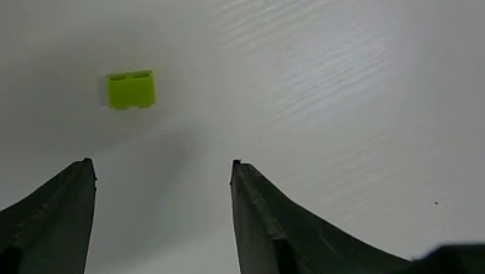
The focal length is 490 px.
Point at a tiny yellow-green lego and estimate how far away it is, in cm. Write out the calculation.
Location: (131, 89)
Opposite edges: (107, 92), (154, 88)
Apparent size = √((154 − 107)² + (92 − 88)²) = 47 px
True size ≈ 1.6 cm
Distance = focal length × true size / apparent size = 490 × 1.6 / 47 = 16.7 cm
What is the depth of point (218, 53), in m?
0.170
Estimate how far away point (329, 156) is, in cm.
19.3
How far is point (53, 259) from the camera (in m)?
0.102
